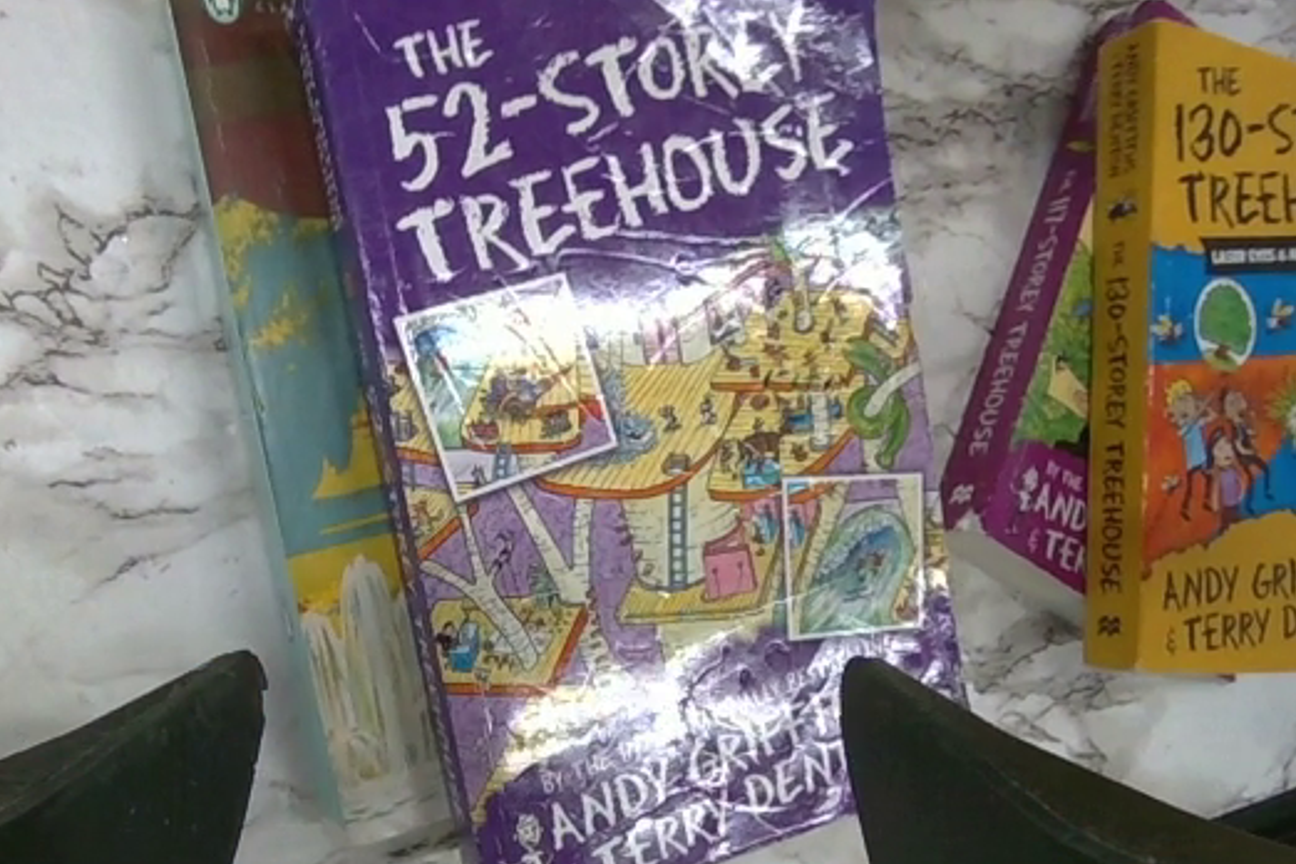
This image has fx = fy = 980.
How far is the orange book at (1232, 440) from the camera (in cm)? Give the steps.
True span ≈ 19.6 cm
Endpoints: (1232, 43), (1232, 671)
Apparent span = 671 − 43 = 628 px
Distance from the camera = focal length × true span / apparent span = 980 × 19.6 / 628 = 30.6 cm
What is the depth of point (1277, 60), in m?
0.31
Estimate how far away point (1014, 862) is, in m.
0.09
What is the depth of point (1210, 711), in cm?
37.5
